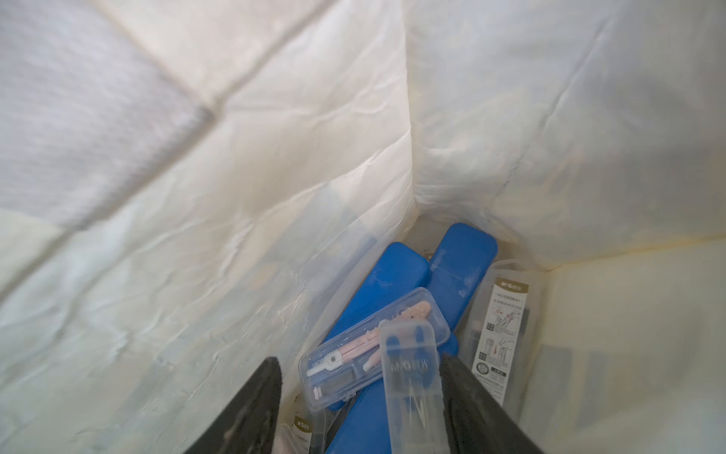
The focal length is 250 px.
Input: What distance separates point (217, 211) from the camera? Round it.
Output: Approximately 9 cm.
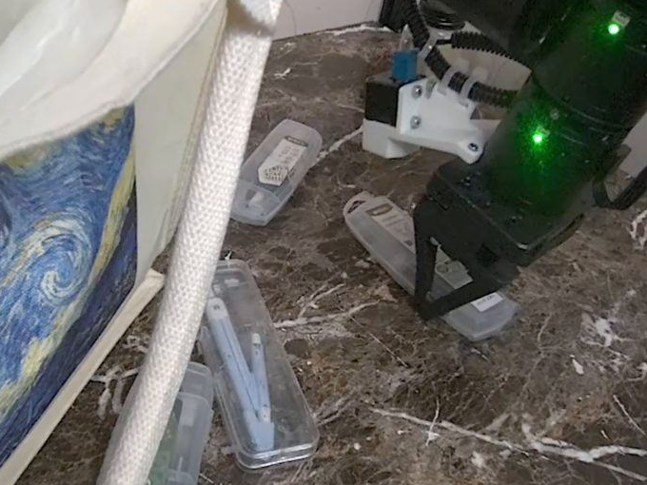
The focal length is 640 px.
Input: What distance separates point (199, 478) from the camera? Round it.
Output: Approximately 32 cm.
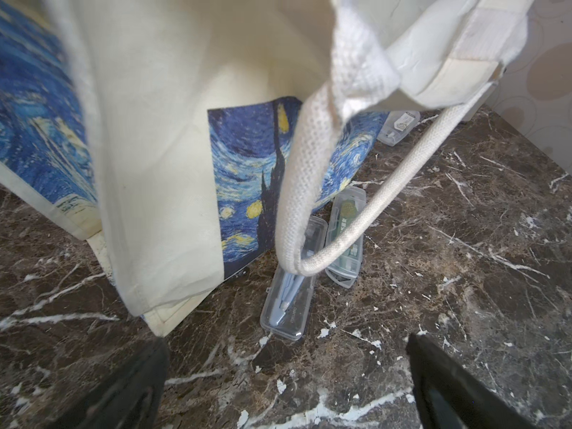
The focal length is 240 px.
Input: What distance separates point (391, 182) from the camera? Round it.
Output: Approximately 18 cm.
